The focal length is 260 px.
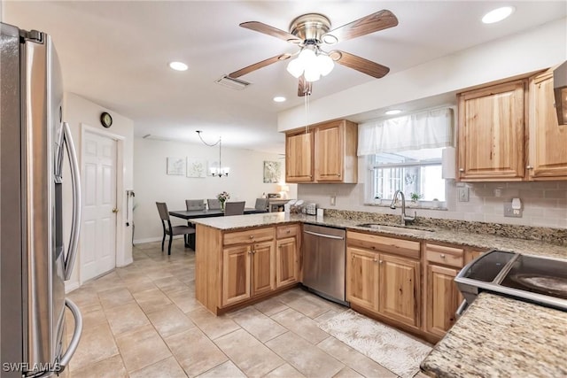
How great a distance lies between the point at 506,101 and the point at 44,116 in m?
2.86

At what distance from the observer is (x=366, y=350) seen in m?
2.07

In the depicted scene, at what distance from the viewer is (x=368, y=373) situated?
182 cm

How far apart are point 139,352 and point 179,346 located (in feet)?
0.96

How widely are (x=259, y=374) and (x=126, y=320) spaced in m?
1.53

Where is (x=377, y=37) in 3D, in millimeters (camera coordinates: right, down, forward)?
(734, -1179, 2027)

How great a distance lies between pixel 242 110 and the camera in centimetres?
392

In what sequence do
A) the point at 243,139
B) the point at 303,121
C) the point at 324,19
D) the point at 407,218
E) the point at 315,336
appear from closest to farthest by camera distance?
the point at 324,19, the point at 315,336, the point at 407,218, the point at 303,121, the point at 243,139

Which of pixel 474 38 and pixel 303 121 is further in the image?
pixel 303 121

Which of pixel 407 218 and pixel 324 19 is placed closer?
pixel 324 19

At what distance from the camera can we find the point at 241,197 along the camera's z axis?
7.88 metres

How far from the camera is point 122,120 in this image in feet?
13.9

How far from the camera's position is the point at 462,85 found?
2242 millimetres

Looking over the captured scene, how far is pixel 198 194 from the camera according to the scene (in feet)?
22.7

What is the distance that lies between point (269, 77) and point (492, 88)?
1.99 metres

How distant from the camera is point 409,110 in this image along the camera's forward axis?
2.87m

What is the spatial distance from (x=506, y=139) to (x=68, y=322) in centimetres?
416

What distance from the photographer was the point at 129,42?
2.10 m

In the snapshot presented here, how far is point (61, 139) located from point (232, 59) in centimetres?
168

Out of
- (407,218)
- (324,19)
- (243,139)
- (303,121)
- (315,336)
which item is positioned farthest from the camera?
(243,139)

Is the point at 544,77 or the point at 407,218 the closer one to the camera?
the point at 544,77

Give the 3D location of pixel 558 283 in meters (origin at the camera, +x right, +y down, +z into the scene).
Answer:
(1.38, 0.48, 1.31)

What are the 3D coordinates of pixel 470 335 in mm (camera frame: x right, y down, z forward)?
(536, 421, 746)
